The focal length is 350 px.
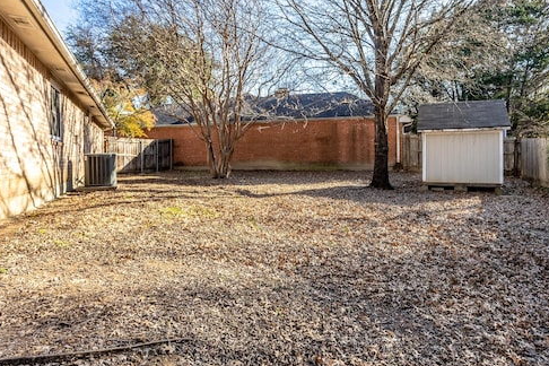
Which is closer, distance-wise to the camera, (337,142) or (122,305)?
(122,305)

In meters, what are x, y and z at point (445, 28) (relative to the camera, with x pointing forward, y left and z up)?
(7.86, -3.99, 3.59)

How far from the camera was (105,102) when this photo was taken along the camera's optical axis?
800 inches

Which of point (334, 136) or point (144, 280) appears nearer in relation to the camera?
point (144, 280)

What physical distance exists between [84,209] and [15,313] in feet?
14.9

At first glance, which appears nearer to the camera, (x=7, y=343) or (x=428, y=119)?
(x=7, y=343)

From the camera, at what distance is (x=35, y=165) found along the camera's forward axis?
7525 millimetres

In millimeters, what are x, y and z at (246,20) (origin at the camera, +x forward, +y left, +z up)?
(11967, 935, 5581)

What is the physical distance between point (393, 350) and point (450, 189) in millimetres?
9759

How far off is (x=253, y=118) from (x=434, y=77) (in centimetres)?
791

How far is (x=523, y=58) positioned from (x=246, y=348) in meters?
21.4

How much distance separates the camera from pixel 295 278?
3.86 metres

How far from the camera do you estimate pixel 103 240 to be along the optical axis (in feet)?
16.7

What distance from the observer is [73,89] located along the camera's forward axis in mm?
11167

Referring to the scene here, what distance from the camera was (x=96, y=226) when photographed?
18.9 ft

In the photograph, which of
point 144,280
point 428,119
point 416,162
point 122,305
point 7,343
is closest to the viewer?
point 7,343

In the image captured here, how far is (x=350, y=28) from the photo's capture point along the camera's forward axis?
948cm

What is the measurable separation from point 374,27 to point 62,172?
917 cm

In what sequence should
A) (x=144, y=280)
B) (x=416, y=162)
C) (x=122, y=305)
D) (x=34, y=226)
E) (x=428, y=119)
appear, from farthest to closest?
1. (x=416, y=162)
2. (x=428, y=119)
3. (x=34, y=226)
4. (x=144, y=280)
5. (x=122, y=305)

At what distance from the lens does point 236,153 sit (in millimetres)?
20985

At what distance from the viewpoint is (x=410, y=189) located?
1118 centimetres

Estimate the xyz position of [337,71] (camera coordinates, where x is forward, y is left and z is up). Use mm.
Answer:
(10227, -1866, 3300)

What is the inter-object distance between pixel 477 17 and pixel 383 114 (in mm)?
3586
